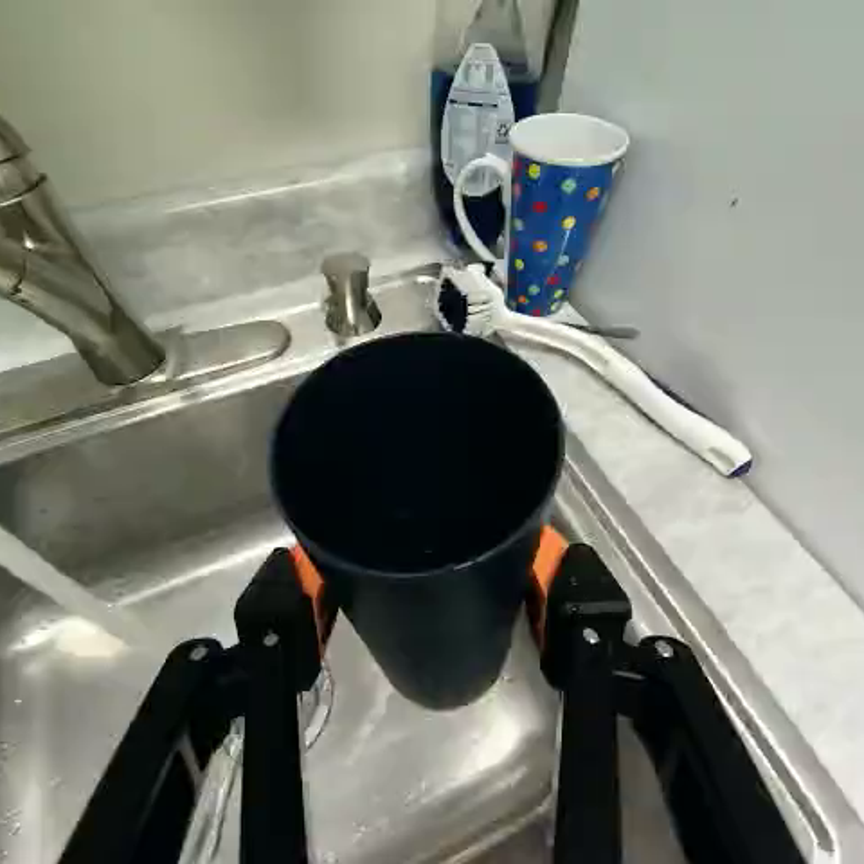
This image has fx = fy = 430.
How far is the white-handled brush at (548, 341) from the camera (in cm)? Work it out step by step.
Actual size ~ 27.4 cm
Opposite edges: (439, 284), (746, 446)
Size in the image = sqrt((746 - 439)**2 + (446 - 284)**2) = 347 px
Depth = focal length * actual size / size in the image = 430 * 27.4 / 347 = 34.0 cm
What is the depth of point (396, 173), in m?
0.413
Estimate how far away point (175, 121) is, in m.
0.335
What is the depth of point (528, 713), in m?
0.399
